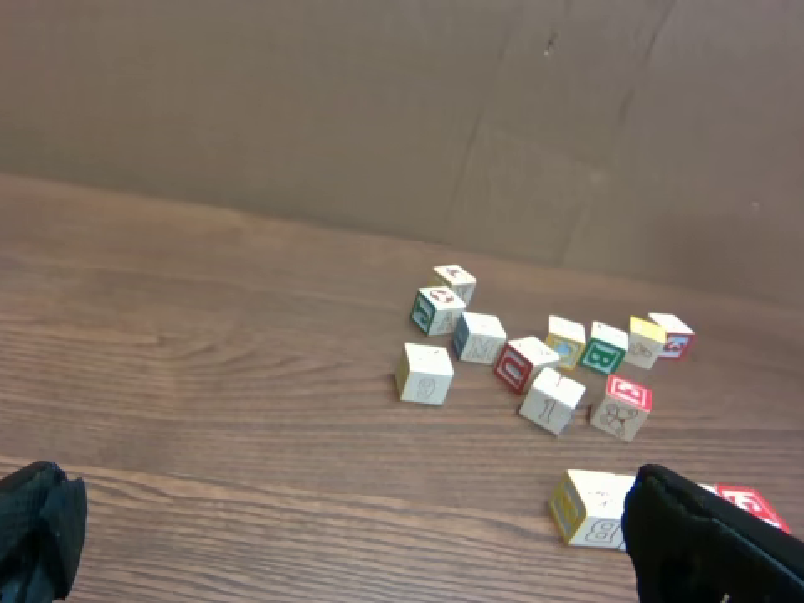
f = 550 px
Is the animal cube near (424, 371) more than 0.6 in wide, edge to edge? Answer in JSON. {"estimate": true}
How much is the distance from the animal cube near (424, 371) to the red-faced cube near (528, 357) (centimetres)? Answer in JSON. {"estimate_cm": 9.0}
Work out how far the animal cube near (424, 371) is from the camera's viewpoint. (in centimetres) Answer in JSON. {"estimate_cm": 36.1}
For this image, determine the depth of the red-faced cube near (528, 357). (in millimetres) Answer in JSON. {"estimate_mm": 397}
